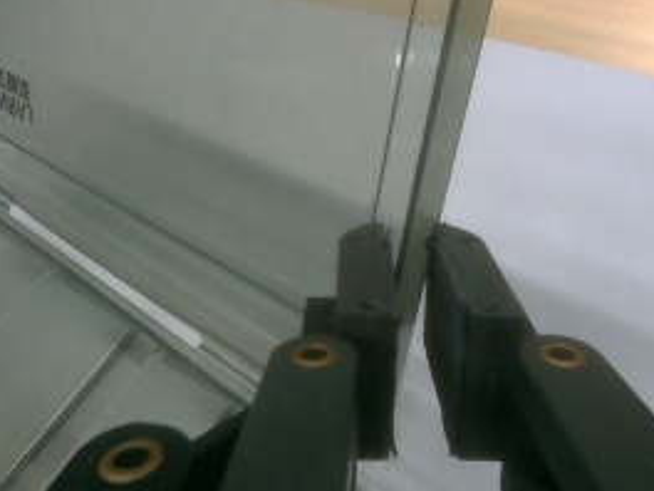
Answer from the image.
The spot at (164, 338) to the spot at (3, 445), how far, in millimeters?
I'd say 55 mm.

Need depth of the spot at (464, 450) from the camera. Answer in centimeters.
Somewhere near 8 cm.

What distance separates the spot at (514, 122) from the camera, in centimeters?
It's roughly 19 cm from the lens.

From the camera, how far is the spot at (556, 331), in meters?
The depth is 0.15 m.

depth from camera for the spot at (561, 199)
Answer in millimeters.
Approximately 171 mm.

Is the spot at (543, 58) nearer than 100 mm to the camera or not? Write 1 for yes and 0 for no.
0

